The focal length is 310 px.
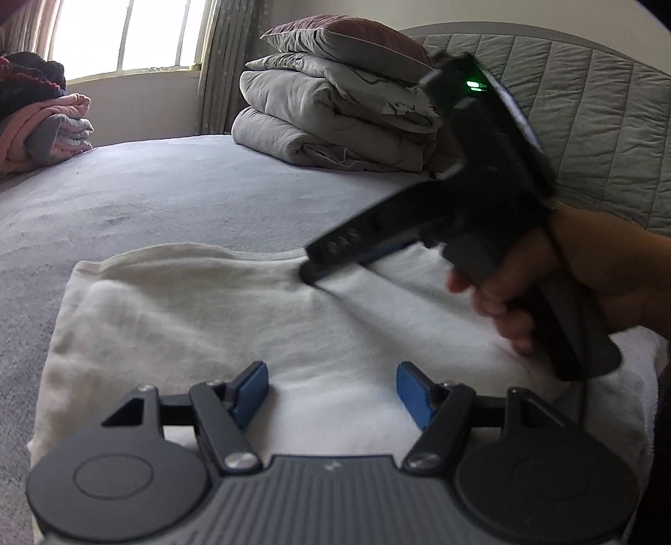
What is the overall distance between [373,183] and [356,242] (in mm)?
544

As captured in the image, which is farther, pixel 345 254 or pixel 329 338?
pixel 329 338

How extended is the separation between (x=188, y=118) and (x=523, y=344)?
2.589 meters

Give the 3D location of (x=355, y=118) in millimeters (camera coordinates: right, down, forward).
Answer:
(60, -460, 723)

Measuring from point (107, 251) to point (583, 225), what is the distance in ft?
1.224

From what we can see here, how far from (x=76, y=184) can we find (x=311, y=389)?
697 millimetres

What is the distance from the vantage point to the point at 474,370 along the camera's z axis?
0.529 ft

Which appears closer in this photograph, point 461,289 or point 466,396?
point 466,396

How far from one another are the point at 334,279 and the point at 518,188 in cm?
15.7

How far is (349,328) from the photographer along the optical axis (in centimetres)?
19.4

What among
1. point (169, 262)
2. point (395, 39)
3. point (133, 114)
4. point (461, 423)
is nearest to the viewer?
point (461, 423)

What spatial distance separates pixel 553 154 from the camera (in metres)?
0.623

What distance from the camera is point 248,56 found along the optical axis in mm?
1854

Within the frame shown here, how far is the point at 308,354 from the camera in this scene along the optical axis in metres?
0.172

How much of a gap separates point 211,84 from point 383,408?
2494mm

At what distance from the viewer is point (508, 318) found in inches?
6.00

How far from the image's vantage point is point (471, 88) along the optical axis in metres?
0.104

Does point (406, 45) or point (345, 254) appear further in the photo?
point (406, 45)

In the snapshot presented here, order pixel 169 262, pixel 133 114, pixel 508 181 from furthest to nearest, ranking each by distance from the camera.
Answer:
pixel 133 114, pixel 169 262, pixel 508 181

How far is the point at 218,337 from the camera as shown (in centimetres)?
17.2

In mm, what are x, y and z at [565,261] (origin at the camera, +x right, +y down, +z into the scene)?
(108, -15, 117)

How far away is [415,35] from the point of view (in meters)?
0.964

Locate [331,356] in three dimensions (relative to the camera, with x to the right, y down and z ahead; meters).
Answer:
(-0.001, 0.034, 0.170)
